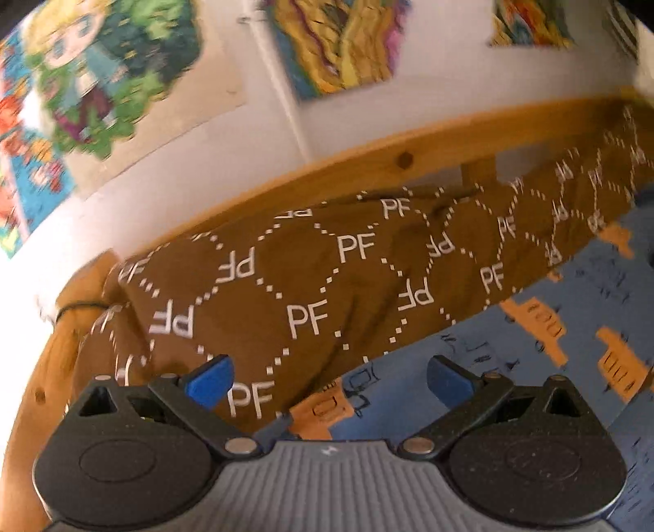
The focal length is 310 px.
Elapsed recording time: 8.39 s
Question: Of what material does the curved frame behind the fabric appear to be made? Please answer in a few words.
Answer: Light, varnished wood.

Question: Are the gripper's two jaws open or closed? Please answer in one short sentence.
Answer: The gripper's two jaws are open.

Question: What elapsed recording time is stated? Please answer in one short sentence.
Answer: The stated elapsed recording time is 8.39 s.

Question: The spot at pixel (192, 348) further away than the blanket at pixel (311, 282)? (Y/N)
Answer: N.

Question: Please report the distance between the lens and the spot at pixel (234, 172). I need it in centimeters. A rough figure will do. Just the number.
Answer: 37

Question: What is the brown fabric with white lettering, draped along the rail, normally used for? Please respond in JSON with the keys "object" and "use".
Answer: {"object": "brown blanket or bedding cloth", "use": "covering a bed or keeping a person warm"}

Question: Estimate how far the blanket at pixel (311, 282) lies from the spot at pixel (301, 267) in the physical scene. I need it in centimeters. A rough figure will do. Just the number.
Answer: 2

